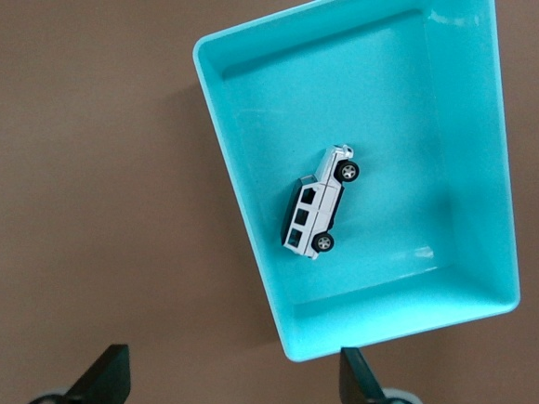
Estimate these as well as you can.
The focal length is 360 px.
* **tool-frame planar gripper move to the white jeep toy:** 75 millimeters to the right, then 52 millimeters up
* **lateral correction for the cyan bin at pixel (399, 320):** right
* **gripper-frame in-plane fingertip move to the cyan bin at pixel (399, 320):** 165 millimeters to the right, then 73 millimeters down
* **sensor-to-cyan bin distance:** 395 millimeters
